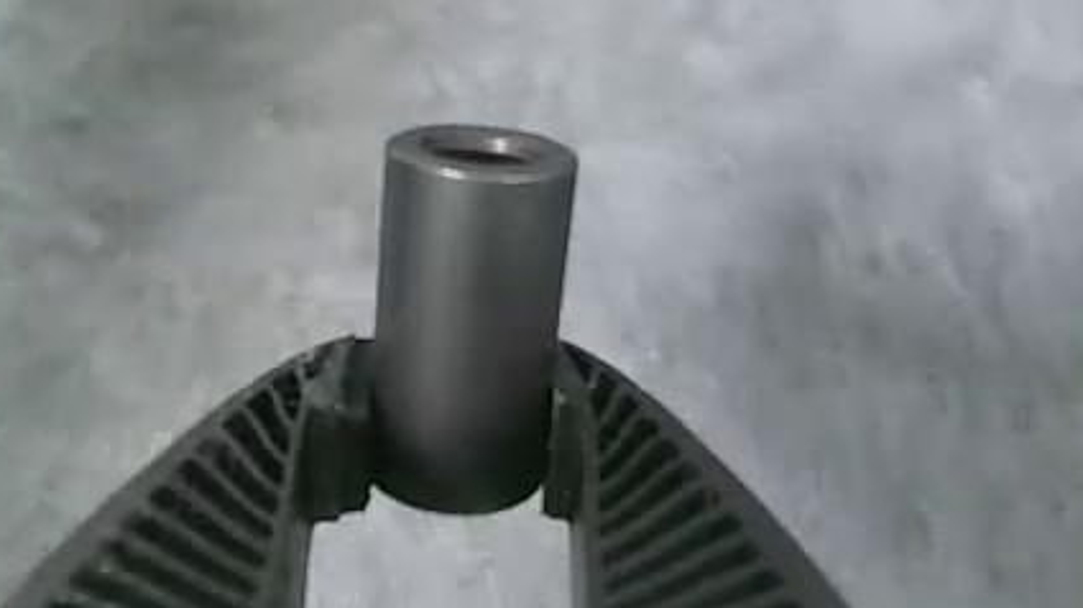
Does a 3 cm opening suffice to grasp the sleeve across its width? yes
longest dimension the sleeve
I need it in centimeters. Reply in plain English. Around 4.2 cm long.
